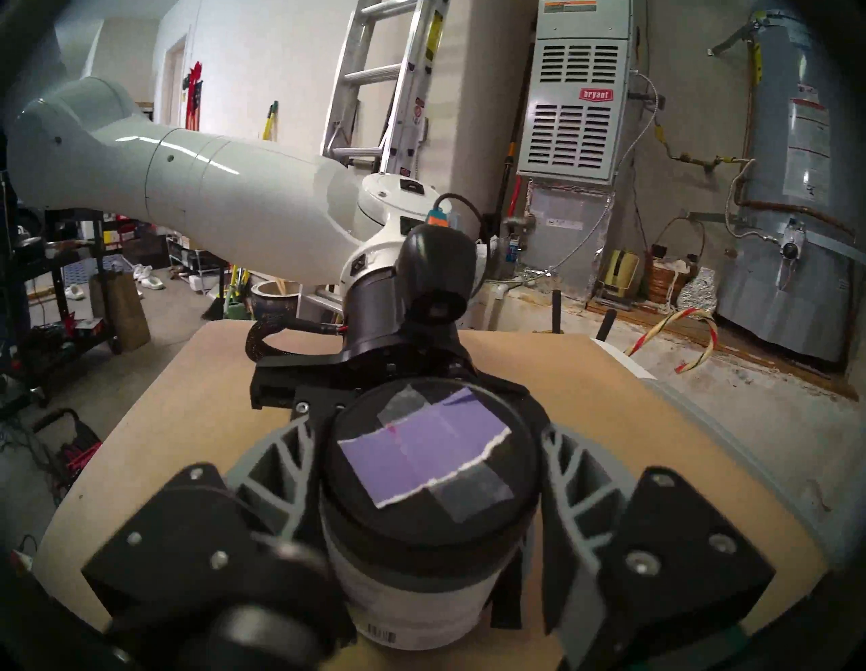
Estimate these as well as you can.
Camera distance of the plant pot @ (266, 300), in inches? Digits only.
75.6

